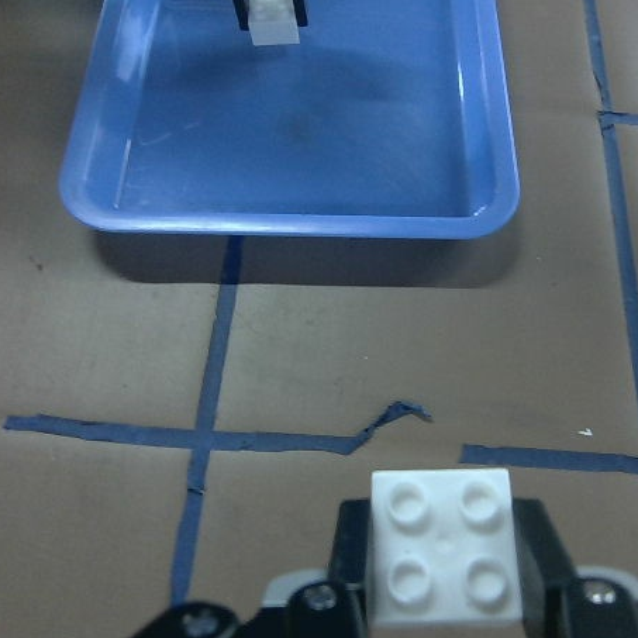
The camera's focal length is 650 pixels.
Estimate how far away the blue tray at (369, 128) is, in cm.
40.5
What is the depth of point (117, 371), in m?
0.364
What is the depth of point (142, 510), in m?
0.331
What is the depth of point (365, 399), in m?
0.362
